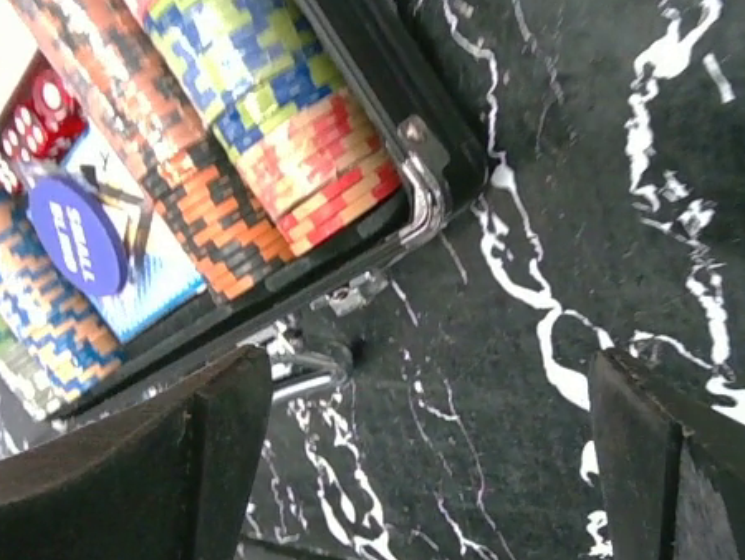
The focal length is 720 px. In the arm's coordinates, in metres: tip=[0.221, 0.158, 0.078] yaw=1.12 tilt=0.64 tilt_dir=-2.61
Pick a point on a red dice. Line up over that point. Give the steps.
Red dice: at (45, 126)
Where the gripper would land: (561, 233)
Gap right in the image ≈ -0.188 m
Gap up in the image ≈ 0.007 m
Image right, in the arm's axes = (cos(yaw), sin(yaw)) = (cos(1.12), sin(1.12)) = (0.436, 0.900)
Image up, in the arm's axes = (-sin(yaw), cos(yaw)) = (-0.900, 0.436)
Move = gap right * image right + gap up * image up = -0.188 * (0.436, 0.900) + 0.007 * (-0.900, 0.436) = (-0.088, -0.166) m
Goal = tip + move = (0.221, 0.158) + (-0.088, -0.166) = (0.133, -0.008) m
Distance to move = sqrt((-0.088)^2 + (-0.166)^2) = 0.188 m
Lined up already (within 0.02 m)? 0.188 >= 0.02, so no
